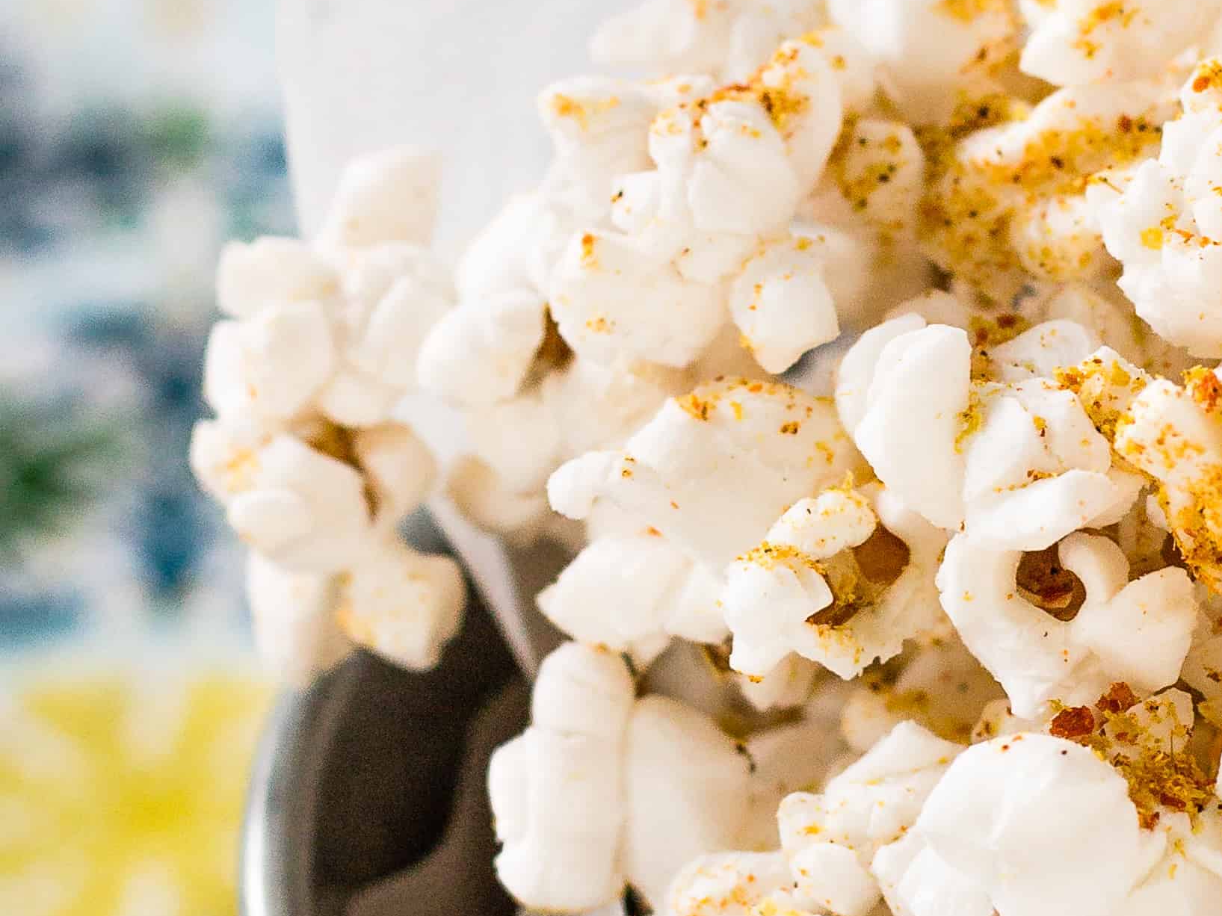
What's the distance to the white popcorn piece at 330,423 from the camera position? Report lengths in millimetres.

321 millimetres or so.

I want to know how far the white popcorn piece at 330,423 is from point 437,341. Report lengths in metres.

The distance is about 0.018 metres.

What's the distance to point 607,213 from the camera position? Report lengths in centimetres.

Looks like 30.2 centimetres.

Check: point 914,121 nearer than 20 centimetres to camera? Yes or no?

No

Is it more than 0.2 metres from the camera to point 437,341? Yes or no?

Yes

